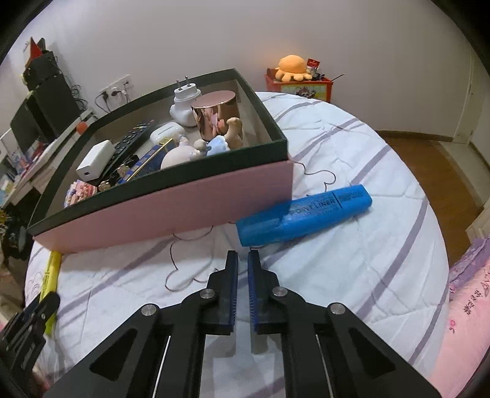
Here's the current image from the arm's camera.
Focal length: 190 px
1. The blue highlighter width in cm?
2.5 cm
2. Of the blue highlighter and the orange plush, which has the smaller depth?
the blue highlighter
